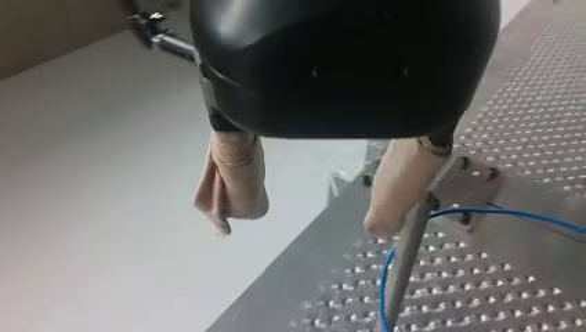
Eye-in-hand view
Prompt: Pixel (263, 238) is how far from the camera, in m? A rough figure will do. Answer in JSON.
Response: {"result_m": 1.27}

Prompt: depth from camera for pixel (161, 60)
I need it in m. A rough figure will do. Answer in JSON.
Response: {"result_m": 2.17}

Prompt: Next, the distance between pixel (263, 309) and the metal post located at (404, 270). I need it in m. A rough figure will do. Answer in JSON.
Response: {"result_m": 0.14}

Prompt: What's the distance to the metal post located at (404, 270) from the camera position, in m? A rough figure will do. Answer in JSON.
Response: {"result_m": 0.23}

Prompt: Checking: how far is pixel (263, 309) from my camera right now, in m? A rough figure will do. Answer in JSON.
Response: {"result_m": 0.33}

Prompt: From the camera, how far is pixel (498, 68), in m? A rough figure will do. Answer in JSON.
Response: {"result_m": 0.63}

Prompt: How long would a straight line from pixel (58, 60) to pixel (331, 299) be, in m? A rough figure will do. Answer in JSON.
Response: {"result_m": 2.33}

